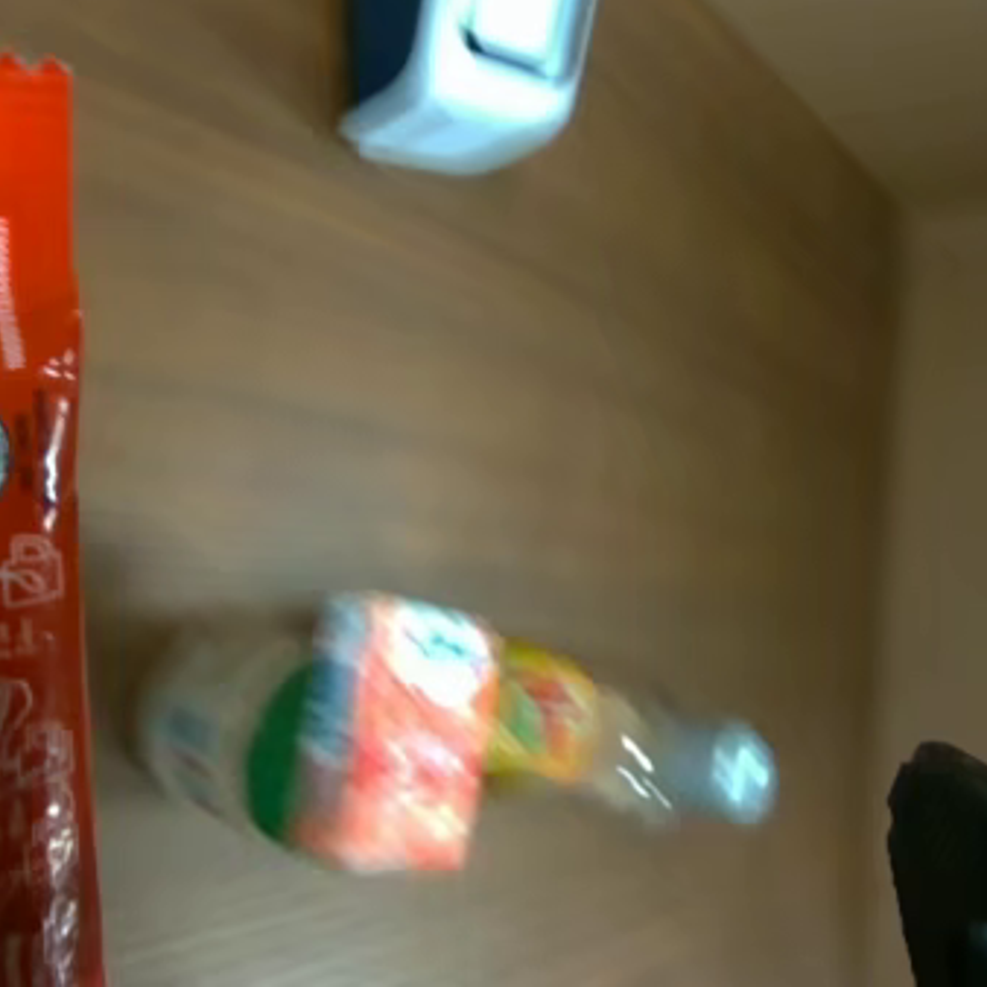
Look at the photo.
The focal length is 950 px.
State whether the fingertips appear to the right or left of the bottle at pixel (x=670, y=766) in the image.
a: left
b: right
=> a: left
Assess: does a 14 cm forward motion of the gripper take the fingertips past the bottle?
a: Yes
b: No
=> b: No
